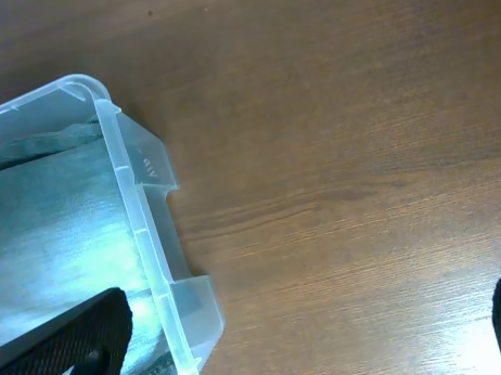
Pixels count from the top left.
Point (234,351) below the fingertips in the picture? Yes
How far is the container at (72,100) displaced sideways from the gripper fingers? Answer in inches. 7.7 in left
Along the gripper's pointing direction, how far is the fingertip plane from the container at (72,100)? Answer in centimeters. ~23.0 cm
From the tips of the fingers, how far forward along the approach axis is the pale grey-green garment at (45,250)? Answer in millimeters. ~242 mm
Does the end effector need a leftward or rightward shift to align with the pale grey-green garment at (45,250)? Left
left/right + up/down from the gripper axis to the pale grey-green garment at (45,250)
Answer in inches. 10.9 in left, 6.3 in down
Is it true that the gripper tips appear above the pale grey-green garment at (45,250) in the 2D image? No
